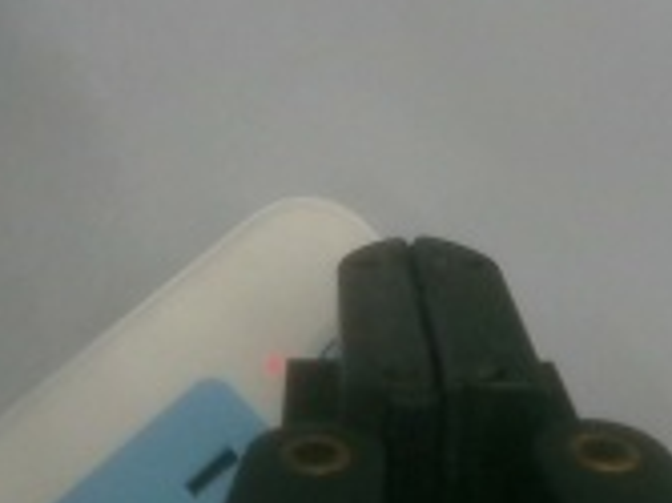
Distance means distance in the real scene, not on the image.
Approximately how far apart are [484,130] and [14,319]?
9.6 cm

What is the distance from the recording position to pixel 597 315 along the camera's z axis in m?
0.160

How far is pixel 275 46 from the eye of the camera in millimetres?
182

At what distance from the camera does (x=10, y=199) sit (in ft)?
0.544

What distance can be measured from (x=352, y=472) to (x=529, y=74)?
12.9 cm

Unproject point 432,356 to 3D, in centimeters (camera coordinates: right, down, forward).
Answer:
(0.9, 1.0, 8.6)

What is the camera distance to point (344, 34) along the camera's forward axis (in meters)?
0.183

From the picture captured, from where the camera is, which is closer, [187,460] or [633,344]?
[187,460]

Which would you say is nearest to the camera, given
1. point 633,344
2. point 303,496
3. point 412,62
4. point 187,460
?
point 303,496

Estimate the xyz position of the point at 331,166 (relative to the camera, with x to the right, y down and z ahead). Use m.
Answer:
(-0.001, -0.016, 0.171)

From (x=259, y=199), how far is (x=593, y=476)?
108 millimetres

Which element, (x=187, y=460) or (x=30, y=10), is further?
(x=30, y=10)

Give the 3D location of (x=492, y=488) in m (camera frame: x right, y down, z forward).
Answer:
(0.014, 0.022, 0.080)

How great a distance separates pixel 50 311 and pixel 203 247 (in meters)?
0.030

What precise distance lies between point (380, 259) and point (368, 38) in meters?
0.074

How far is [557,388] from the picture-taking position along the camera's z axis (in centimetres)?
8.3

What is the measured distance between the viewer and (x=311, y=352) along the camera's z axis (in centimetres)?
12.5

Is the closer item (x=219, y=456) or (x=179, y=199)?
(x=219, y=456)

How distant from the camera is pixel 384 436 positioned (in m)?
0.079

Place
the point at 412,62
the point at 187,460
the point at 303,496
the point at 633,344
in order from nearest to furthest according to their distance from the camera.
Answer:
the point at 303,496
the point at 187,460
the point at 633,344
the point at 412,62

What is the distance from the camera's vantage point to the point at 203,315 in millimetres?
127

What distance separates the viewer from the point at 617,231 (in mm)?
167
